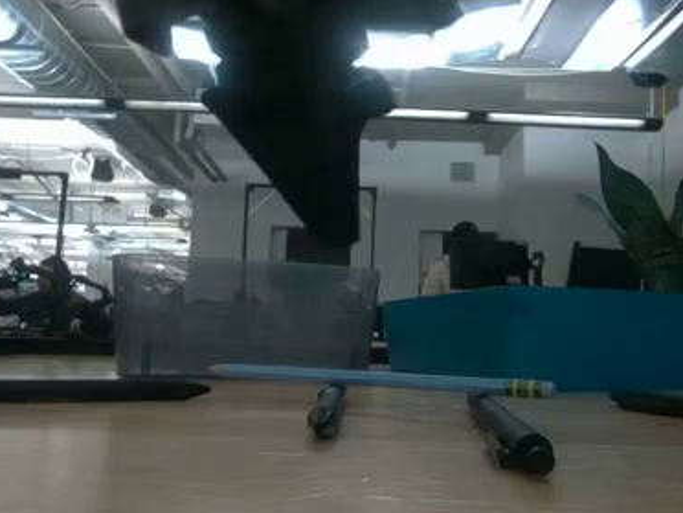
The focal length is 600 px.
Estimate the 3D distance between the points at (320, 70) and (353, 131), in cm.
5.4
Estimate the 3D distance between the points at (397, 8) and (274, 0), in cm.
5.6
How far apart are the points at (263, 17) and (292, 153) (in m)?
0.053
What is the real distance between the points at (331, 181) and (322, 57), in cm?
4.9
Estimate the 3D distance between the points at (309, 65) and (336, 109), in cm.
5.8
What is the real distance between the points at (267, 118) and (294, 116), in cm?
1.2
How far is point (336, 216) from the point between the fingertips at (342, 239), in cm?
1.8
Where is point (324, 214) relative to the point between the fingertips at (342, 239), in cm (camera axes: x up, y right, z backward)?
1.0, -0.7, 1.5
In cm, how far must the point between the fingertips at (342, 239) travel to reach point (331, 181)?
3.1
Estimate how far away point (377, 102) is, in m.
0.298
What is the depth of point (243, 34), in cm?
22.4
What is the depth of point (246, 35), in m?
0.226
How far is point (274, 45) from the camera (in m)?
0.230
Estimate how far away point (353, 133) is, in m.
0.288
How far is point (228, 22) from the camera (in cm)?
21.4
